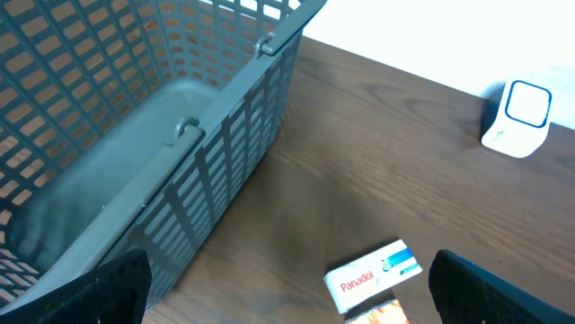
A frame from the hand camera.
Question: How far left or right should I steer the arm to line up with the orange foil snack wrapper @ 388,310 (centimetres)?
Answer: Right by 12.6 centimetres.

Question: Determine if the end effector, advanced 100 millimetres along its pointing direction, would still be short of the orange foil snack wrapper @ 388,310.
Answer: Yes.

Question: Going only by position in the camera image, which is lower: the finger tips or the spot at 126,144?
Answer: The finger tips.

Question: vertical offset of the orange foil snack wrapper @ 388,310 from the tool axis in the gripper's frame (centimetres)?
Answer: Down by 26.1 centimetres.

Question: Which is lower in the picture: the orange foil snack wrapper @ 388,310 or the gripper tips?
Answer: The orange foil snack wrapper @ 388,310.

